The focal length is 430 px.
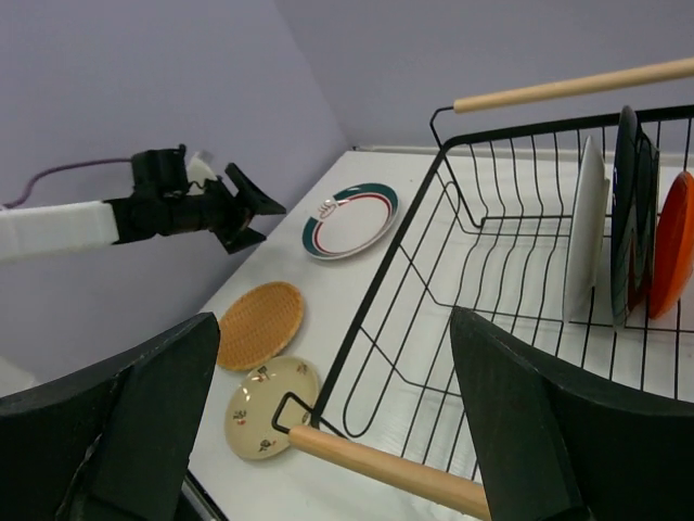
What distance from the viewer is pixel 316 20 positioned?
2.703ft

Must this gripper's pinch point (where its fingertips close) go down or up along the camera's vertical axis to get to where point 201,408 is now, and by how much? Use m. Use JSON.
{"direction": "down", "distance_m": 0.024}

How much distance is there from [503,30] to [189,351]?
2.221 feet

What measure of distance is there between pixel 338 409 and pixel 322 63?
0.707 metres

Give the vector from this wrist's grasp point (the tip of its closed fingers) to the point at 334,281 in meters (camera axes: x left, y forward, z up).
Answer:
(0.020, 0.574, -0.011)

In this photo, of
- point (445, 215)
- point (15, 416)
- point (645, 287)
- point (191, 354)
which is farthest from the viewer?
point (445, 215)

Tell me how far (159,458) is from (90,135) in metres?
0.732

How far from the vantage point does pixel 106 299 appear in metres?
0.751

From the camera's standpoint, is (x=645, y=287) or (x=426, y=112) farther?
(x=426, y=112)

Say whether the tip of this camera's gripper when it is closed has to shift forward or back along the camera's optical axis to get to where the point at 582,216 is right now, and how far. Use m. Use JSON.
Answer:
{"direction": "forward", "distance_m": 0.225}

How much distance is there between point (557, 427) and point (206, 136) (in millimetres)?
840

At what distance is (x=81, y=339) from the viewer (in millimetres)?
737

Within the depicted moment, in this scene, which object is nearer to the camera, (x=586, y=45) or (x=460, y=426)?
(x=460, y=426)

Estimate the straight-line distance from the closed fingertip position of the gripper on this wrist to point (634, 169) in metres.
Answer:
0.310

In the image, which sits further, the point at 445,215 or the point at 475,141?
the point at 445,215

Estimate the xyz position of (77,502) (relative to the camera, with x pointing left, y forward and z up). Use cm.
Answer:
(4.6, 7.1, -4.0)

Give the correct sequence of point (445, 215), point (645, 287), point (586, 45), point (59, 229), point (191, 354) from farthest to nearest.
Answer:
1. point (445, 215)
2. point (586, 45)
3. point (59, 229)
4. point (645, 287)
5. point (191, 354)

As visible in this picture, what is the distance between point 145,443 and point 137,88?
0.767m

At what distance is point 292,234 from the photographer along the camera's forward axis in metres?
0.879

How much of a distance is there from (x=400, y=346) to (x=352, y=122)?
60.7 cm

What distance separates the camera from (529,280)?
0.557 metres

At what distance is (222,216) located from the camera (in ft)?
2.164

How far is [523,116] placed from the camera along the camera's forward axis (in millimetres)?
713

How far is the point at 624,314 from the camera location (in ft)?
1.278

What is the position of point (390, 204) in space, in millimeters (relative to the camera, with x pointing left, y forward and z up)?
(-77, 791, 109)

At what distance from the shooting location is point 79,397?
0.074 meters

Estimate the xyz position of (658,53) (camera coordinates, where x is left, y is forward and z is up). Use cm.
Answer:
(-38.3, 52.5, 26.0)
